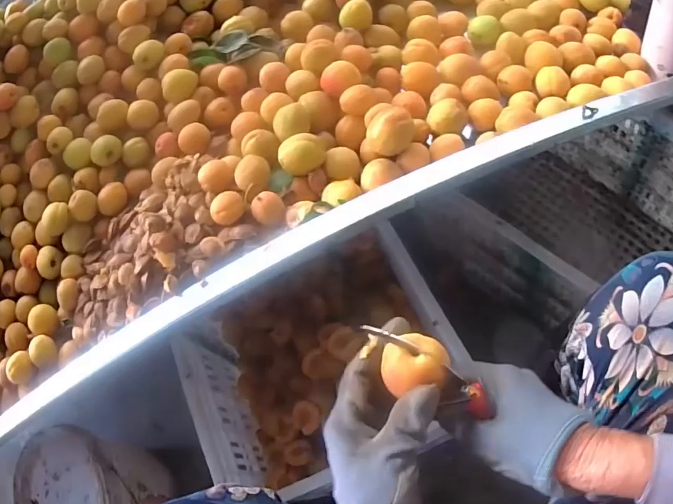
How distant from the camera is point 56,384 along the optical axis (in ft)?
1.55

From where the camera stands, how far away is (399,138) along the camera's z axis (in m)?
0.46

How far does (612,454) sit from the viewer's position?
0.774ft

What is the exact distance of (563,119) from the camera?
0.44 metres

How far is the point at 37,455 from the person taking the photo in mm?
708

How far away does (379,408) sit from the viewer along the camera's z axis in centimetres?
29.0

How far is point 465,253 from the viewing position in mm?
843

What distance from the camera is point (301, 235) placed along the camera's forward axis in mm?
446
